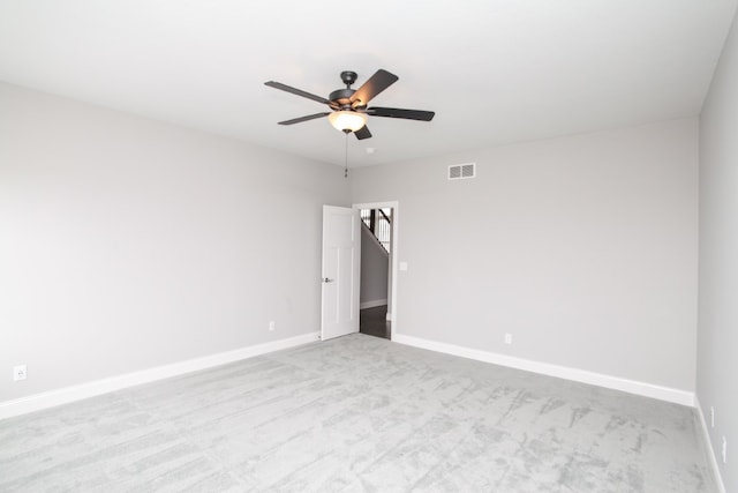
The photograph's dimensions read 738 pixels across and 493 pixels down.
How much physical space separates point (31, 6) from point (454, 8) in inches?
91.3

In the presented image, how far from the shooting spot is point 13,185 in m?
3.09

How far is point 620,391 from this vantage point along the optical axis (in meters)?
3.81

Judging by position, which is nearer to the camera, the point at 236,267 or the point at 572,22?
the point at 572,22

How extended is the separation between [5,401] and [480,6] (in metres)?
4.49

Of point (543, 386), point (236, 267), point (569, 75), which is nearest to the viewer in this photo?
point (569, 75)

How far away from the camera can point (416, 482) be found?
230cm

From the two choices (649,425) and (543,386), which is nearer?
(649,425)

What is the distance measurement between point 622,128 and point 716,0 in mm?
2145

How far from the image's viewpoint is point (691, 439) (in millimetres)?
2875

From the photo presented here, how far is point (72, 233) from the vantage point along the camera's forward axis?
11.2 feet

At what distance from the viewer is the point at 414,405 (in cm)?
339

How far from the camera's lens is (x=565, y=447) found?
2.73 meters

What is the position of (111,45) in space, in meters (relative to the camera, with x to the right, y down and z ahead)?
(-1.69, -1.31, 2.46)

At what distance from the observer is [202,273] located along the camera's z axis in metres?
4.36

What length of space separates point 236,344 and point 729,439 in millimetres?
4486

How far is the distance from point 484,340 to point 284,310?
107 inches

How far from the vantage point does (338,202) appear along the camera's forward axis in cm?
607

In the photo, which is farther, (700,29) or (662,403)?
(662,403)

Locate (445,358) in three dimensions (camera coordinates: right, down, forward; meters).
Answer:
(0.99, 1.45, 4.86)

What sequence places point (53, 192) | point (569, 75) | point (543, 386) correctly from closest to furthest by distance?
point (569, 75)
point (53, 192)
point (543, 386)

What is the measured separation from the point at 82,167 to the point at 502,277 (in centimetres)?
460

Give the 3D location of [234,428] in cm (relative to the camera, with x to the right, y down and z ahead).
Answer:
(-105, 142, 293)
